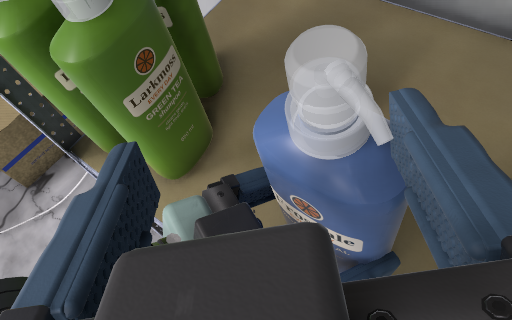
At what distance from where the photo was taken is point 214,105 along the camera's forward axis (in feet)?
1.635

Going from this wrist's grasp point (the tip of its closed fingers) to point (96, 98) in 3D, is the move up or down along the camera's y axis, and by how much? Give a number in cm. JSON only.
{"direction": "up", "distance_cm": 4.4}

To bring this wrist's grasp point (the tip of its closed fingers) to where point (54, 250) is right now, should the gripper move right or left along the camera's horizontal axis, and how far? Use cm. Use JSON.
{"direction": "left", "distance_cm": 5.9}

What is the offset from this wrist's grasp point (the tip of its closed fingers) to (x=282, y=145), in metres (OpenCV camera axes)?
(0.010, -0.003, 0.055)

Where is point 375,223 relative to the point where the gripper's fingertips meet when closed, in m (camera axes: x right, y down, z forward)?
(0.059, 0.038, 0.054)

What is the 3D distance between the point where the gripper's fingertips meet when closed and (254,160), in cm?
28.9

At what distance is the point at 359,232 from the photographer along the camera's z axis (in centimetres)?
22.6

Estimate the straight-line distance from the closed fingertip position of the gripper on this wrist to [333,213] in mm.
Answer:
77

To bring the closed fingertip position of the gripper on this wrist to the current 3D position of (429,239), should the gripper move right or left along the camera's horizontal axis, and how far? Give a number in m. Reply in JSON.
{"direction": "right", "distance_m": 0.047}

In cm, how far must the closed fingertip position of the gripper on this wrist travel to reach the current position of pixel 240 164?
29.1

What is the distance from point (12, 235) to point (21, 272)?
0.115 meters

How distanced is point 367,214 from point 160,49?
0.226 meters

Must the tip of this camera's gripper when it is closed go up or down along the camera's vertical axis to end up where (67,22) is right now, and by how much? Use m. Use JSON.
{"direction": "up", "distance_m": 0.095}

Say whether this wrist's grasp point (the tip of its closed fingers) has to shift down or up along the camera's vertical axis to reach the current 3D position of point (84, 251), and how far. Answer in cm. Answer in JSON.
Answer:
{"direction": "down", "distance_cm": 3.0}

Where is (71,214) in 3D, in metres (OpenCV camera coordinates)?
(-0.056, 0.017, 0.124)

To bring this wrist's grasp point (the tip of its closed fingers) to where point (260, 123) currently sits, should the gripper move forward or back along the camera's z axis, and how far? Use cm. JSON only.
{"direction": "forward", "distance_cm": 7.0}

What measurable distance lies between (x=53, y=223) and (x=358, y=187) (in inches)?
40.50

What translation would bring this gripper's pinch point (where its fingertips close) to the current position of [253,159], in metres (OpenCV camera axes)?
(-0.006, 0.004, 0.290)

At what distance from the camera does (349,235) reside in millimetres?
235

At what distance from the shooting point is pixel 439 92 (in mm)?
445
